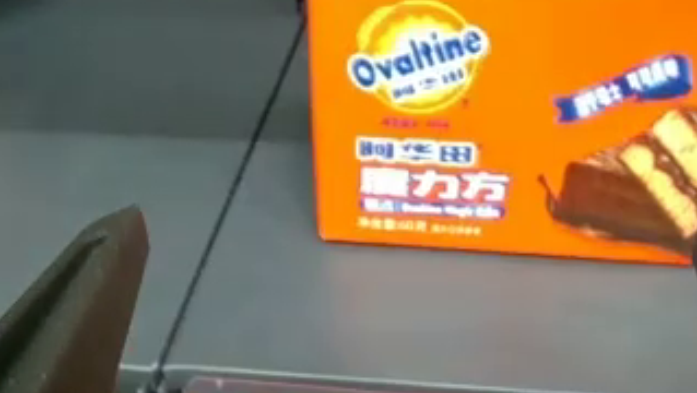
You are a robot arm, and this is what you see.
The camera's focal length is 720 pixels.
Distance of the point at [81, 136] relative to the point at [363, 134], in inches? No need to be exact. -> 6 inches
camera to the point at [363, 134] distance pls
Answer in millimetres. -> It's 223 millimetres away.
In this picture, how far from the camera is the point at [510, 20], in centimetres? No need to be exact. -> The camera is 20 centimetres from the point at [510, 20].
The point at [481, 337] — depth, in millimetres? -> Roughly 216 millimetres.
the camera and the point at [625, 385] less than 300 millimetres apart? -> Yes
